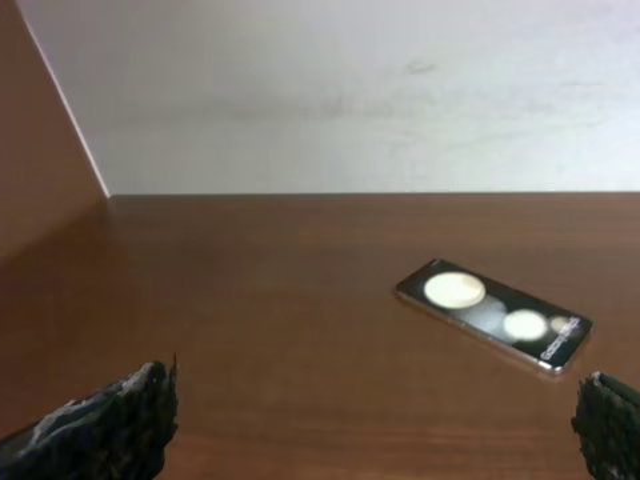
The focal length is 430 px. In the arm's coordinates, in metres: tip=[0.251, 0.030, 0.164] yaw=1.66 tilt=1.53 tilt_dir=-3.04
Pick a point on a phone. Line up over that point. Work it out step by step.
Phone: pixel (507, 318)
Spot straight below the gripper: below the image
Gap right in the image ≈ 0.091 m
Gap up in the image ≈ 0.229 m
Image right, in the arm's axes = (cos(yaw), sin(yaw)) = (cos(1.66), sin(1.66)) = (-0.089, 0.996)
Image up, in the arm's axes = (-sin(yaw), cos(yaw)) = (-0.996, -0.089)
Move = gap right * image right + gap up * image up = 0.091 * (-0.089, 0.996) + 0.229 * (-0.996, -0.089) = (-0.236, 0.070) m
Target = tip + move = (0.251, 0.030) + (-0.236, 0.070) = (0.015, 0.100) m
Distance to move = sqrt((-0.236)^2 + 0.070^2) = 0.246 m
Lined up before the move (within 0.02 m)? 0.246 >= 0.02, so no
